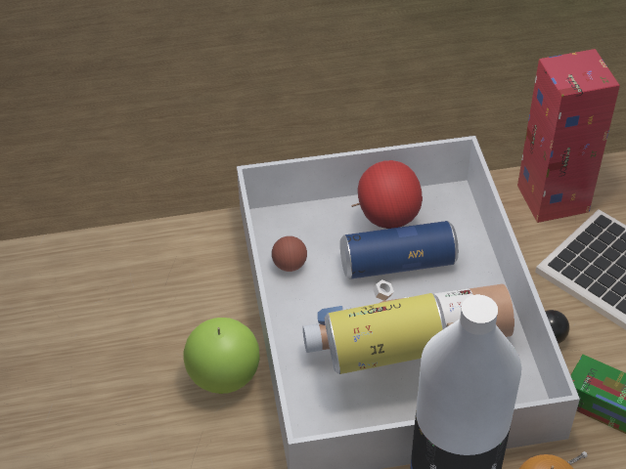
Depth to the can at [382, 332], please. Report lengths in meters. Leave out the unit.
1.20
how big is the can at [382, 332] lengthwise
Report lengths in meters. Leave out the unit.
0.12
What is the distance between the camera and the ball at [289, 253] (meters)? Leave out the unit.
1.36
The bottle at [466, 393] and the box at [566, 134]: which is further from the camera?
box
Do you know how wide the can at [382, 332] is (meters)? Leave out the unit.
0.06
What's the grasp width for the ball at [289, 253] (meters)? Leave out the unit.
0.04
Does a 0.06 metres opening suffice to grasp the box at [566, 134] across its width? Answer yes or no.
No.
